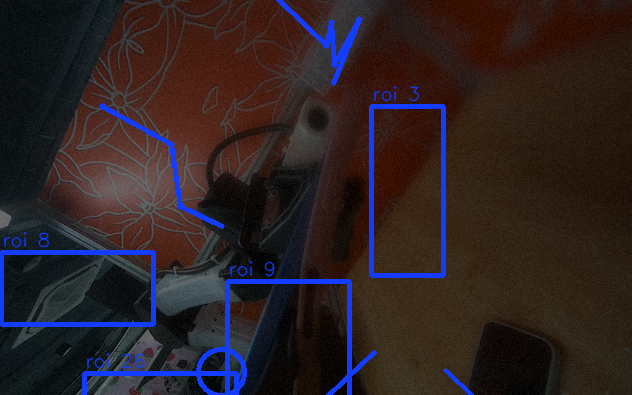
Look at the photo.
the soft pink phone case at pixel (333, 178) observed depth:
86 mm
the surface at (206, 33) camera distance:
619 mm
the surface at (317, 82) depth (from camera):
614 mm
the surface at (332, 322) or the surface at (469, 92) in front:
the surface at (332, 322)
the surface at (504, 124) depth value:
468 mm
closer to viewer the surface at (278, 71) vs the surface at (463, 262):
the surface at (463, 262)
